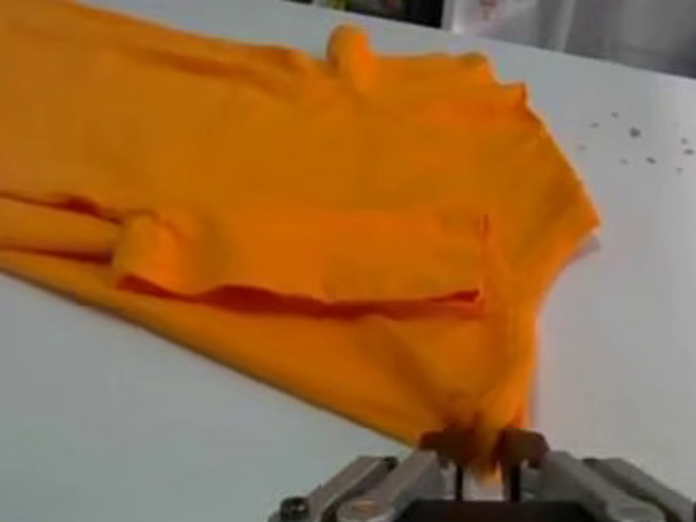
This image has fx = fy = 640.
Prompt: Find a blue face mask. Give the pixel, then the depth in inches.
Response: Not found

